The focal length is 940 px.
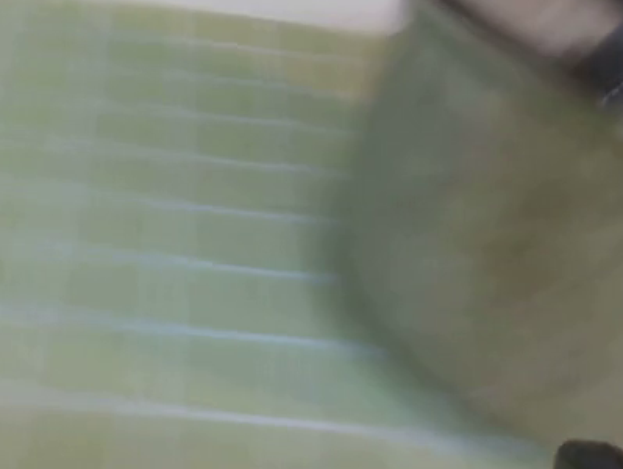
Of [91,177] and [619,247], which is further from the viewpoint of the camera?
[91,177]

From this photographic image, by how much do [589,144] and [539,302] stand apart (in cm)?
6.0

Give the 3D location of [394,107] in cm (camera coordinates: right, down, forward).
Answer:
(3.0, -4.6, 34.8)

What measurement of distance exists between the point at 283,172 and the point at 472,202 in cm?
17.0

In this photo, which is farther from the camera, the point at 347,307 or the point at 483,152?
the point at 347,307

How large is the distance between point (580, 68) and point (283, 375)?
0.156 m

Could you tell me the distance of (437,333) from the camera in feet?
1.150

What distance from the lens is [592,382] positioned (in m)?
0.325

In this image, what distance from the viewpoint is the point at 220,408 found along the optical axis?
337 millimetres

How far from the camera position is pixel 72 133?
0.468 meters

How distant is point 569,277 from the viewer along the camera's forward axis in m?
0.307

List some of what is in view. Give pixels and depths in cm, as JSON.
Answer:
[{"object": "blurred pot", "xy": [544, 274], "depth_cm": 31.1}]

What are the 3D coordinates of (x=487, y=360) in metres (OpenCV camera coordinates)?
(0.063, 0.045, 0.340)

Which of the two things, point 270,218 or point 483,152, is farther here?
point 270,218

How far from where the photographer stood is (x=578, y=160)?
0.944 ft

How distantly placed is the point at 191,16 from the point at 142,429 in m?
0.350

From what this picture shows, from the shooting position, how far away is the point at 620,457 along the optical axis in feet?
0.347

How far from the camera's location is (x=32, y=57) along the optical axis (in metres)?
0.525
